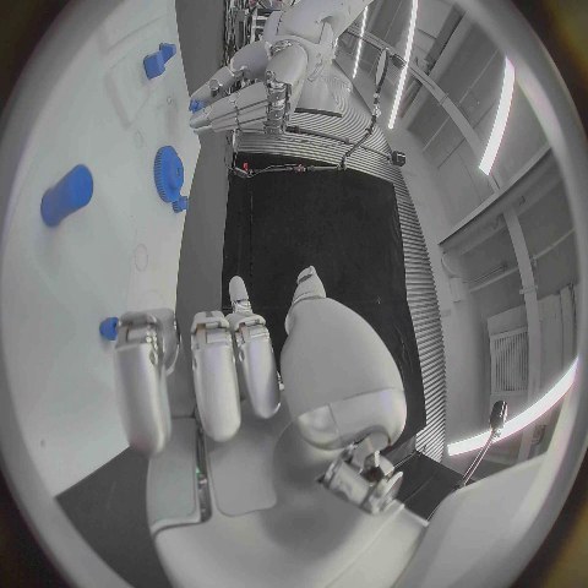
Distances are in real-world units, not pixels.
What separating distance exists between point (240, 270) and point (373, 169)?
1481 mm

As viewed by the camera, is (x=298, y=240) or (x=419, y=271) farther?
(x=419, y=271)

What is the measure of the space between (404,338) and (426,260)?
2.645 ft

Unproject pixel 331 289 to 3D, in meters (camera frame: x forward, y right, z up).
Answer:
(1.072, 0.284, 0.022)

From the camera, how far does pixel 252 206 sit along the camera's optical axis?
101.8 centimetres

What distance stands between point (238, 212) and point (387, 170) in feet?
5.280

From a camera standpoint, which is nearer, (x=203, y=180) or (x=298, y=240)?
(x=203, y=180)

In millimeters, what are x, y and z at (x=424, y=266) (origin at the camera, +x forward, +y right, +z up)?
(1335, 1381, 224)

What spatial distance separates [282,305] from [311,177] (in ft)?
2.532

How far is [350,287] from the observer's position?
1095mm

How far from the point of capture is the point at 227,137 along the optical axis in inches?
21.90

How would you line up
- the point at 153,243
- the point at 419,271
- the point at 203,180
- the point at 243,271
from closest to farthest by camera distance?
the point at 153,243, the point at 203,180, the point at 243,271, the point at 419,271

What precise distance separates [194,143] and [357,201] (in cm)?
118.9

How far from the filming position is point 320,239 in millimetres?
1077

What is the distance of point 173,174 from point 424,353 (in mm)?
1782

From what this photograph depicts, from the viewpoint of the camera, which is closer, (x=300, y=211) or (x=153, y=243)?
(x=153, y=243)

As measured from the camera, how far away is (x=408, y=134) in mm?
1785

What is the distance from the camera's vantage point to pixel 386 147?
1579 millimetres

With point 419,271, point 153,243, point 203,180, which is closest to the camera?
point 153,243

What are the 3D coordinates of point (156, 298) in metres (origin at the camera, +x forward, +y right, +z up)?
(0.168, -0.166, -0.004)

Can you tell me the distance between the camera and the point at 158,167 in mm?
141

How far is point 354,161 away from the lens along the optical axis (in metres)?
1.294

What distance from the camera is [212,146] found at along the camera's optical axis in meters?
0.376
